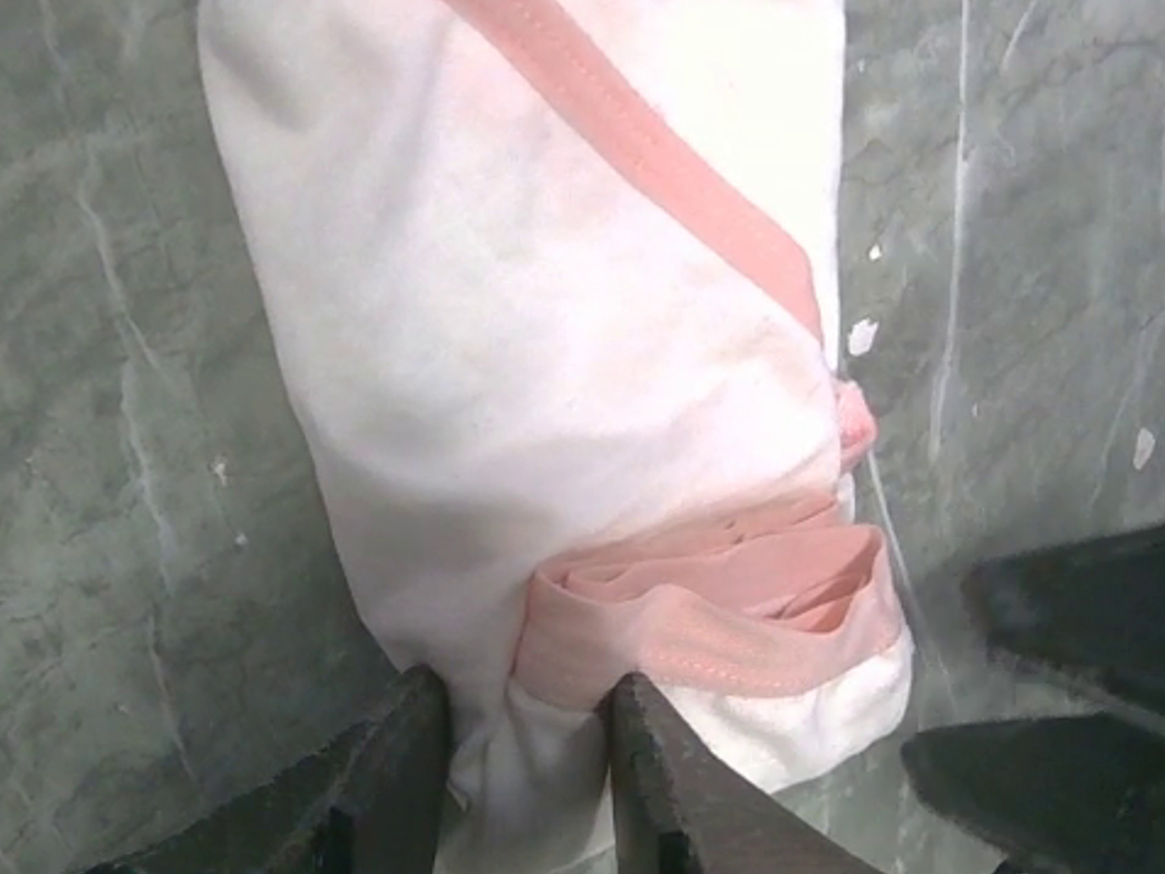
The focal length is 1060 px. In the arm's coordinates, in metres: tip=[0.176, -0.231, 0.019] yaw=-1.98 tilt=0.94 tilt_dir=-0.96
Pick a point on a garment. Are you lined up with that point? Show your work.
Garment: pixel (526, 142)
Going straight down, the gripper lands at: (520, 686)
Offset right in the picture ≈ -0.005 m
Offset up in the picture ≈ 0.072 m
Picture right, in the arm's axes = (cos(yaw), sin(yaw)) = (cos(-1.98), sin(-1.98)) = (-0.398, -0.917)
Picture up, in the arm's axes = (-sin(yaw), cos(yaw)) = (0.917, -0.398)
Move = offset right × picture right + offset up × picture up = -0.005 × (-0.398, -0.917) + 0.072 × (0.917, -0.398) = (0.068, -0.024) m
New position = tip + move = (0.176, -0.231) + (0.068, -0.024) = (0.244, -0.255) m
Length of the move = √(0.068² + (-0.024)²) = 0.072 m
Lined up (within 0.02 m)? 0.072 ≥ 0.02, so no
